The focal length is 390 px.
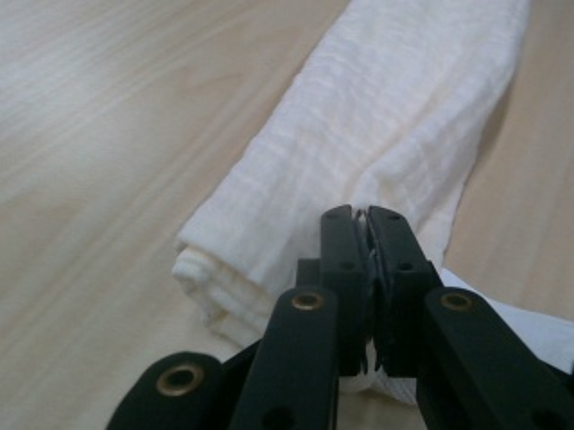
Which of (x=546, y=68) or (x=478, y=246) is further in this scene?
(x=546, y=68)

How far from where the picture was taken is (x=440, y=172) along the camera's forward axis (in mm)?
123

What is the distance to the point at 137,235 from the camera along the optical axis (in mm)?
126

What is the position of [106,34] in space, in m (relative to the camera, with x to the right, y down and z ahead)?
(-0.080, -0.081, 0.180)

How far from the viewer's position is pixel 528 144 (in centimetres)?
14.1

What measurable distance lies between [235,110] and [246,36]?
0.047m

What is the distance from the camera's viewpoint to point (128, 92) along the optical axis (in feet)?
0.524

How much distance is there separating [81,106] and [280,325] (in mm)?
134

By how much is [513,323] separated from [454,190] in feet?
0.158

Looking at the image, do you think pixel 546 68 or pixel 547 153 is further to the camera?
pixel 546 68

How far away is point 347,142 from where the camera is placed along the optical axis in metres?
0.133

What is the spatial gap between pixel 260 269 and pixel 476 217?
0.076 m

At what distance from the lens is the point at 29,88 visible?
6.36 inches

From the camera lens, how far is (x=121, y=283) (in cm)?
11.7

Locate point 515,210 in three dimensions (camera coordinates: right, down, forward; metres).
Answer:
(0.078, -0.002, 0.125)

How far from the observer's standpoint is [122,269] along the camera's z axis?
4.72 inches

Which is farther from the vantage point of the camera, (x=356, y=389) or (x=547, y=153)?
(x=547, y=153)

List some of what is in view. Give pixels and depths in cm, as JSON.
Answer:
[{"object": "roll", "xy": [391, 126], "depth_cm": 14.0}]
